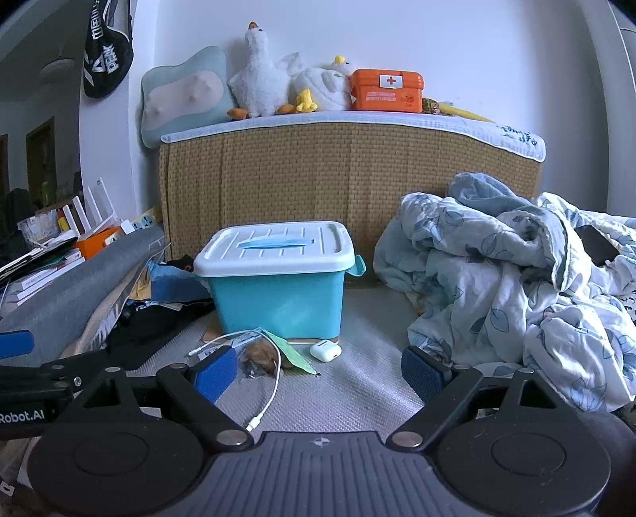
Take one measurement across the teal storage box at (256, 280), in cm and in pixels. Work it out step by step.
Real size ≈ 22.5 cm
Opposite edges: (206, 281), (344, 279)
Size in pixels = sqrt((344 - 206)^2 + (281 - 279)^2) = 138 px
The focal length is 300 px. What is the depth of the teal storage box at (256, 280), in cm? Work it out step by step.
Distance from the camera = focal length * real size / size in pixels = 300 * 22.5 / 138 = 48.9 cm
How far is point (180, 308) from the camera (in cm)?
58.6
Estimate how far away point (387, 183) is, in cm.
71.5
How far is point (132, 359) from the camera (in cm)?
42.9
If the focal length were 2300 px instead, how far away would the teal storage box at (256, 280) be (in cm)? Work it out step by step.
Distance from the camera = focal length * real size / size in pixels = 2300 * 22.5 / 138 = 375.0 cm
